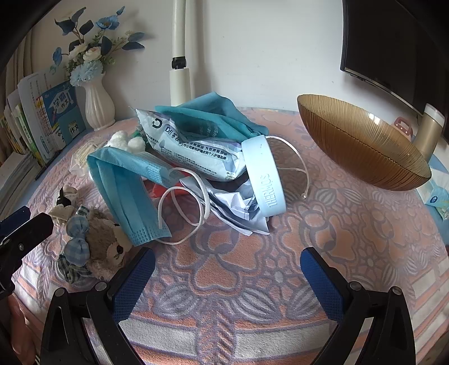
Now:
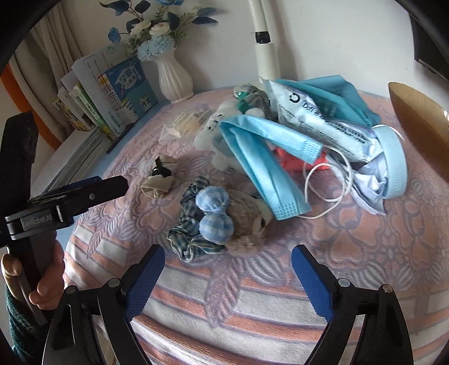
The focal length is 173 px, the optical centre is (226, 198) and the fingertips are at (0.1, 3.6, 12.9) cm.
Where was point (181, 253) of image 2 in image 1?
[65, 275]
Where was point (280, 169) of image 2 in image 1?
[137, 197]
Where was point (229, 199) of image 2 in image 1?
[88, 227]
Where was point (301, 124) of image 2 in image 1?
[162, 149]
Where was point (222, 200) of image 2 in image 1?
[81, 228]
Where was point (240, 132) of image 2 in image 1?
[102, 164]
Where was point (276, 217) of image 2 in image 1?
[132, 243]
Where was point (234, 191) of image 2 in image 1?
[98, 220]
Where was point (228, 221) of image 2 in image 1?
[84, 246]
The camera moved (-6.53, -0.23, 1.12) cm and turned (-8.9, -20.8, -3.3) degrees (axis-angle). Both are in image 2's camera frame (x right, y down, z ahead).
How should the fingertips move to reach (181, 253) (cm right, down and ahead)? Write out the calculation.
Same point in image 1: (65, 275)
Lens distortion: too large to triangulate
Estimated depth: about 13.3 cm
Right of the camera: about -3.7 cm
Down from the camera: about 4.5 cm
From the fingertips = (right, down, depth) - fingertips = (-3.7, 4.5, 13.3) - (0.1, 3.6, 12.9) = (-3.8, 0.9, 0.4) cm
Would closing now pinch that exact spot? maybe
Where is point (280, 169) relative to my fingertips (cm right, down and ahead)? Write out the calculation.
Same point in image 1: (137, 197)
Lens distortion: too large to triangulate
Estimated depth: about 12.8 cm
Right of the camera: about 4.2 cm
Down from the camera: about -2.2 cm
From the fingertips = (right, down, depth) - fingertips = (4.2, -2.2, 12.8) - (0.1, 3.6, 12.9) = (4.1, -5.8, -0.1) cm
Would closing now pinch that exact spot? no
